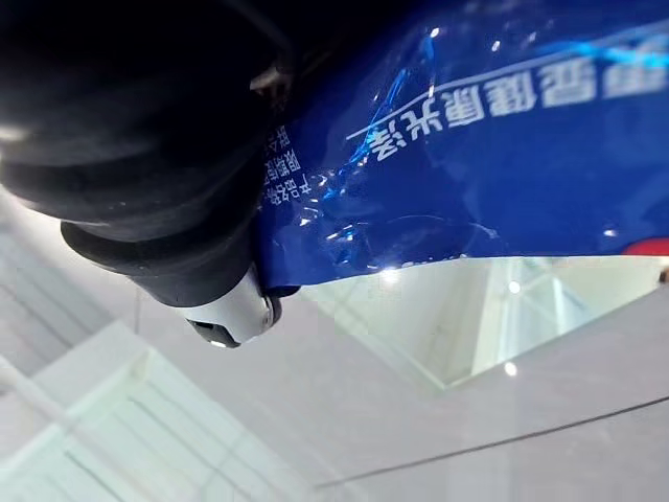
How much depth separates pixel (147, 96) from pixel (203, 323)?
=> 6.3 centimetres
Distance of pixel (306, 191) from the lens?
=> 8.1 centimetres
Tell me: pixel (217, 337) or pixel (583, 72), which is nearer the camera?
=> Pixel (583, 72)
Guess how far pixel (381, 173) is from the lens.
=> 7.4 centimetres
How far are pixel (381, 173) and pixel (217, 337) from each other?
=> 8.3 centimetres
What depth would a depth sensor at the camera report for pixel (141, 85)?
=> 4.4 centimetres
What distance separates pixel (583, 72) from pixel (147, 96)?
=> 8.4 centimetres
